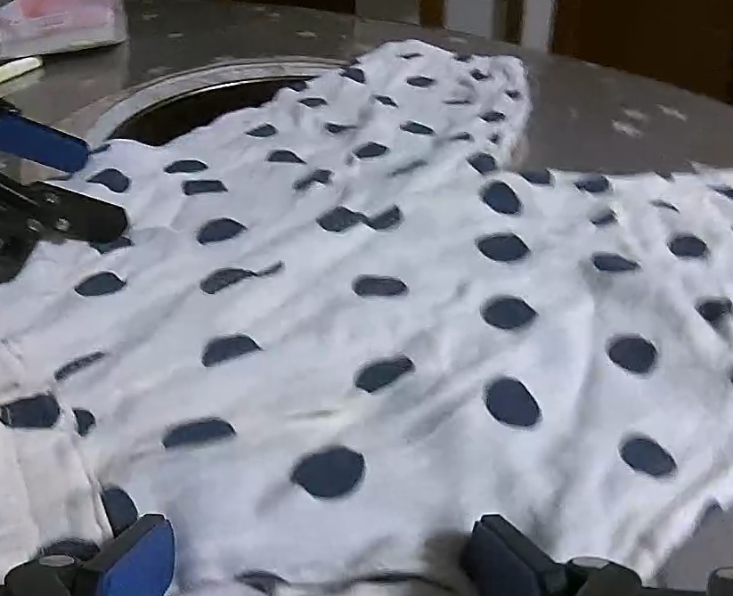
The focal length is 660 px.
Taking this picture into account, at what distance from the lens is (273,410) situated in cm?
20.1

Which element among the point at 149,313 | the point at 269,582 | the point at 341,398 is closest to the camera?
the point at 269,582

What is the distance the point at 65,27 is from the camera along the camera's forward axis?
1.806ft

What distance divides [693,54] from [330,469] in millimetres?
2390

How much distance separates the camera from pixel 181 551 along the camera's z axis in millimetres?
142

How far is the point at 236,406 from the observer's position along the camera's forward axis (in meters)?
0.202

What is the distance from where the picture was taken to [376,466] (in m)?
0.168

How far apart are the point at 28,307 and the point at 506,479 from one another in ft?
0.623

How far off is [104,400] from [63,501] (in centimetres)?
5.6

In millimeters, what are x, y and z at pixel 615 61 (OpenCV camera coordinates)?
(918, -880, 2202)

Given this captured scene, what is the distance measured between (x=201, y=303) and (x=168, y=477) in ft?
0.321

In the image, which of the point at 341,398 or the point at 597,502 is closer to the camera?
the point at 597,502

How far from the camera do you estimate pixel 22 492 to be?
5.97 inches

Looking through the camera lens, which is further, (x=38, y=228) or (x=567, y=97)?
(x=567, y=97)

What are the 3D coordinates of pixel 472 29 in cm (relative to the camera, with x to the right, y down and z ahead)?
(39.7, -99.1, 227.5)

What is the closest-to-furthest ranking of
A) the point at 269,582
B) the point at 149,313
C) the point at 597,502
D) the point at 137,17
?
the point at 269,582
the point at 597,502
the point at 149,313
the point at 137,17

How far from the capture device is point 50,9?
55.5 centimetres

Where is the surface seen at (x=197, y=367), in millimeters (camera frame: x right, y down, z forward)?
(-57, 23, 216)

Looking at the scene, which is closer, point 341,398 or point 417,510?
point 417,510

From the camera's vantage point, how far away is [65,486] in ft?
0.494

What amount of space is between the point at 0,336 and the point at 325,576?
0.161m

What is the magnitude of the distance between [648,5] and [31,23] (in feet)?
7.045

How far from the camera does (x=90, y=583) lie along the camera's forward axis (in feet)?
0.283
